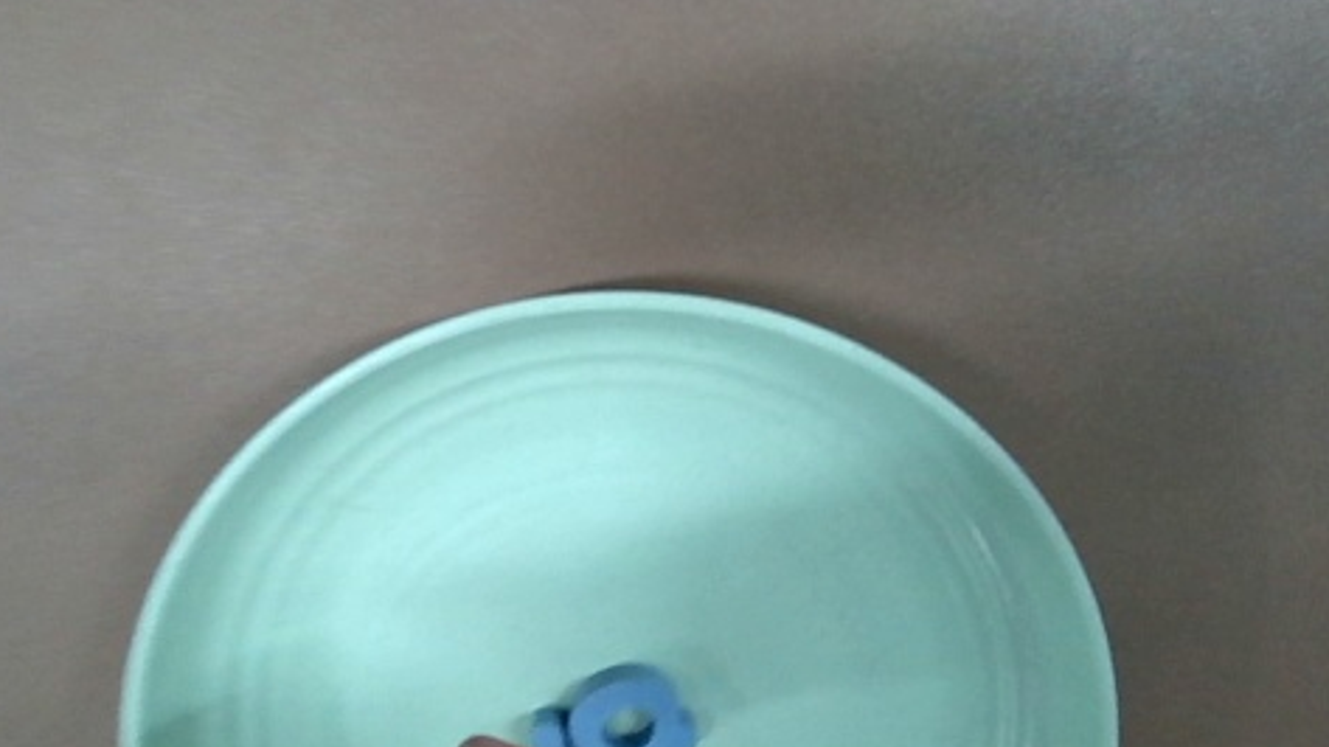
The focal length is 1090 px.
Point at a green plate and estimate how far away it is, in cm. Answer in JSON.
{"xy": [540, 492], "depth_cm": 22.7}
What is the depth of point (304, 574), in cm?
22.9
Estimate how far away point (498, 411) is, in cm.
21.9
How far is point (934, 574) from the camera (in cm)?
22.8
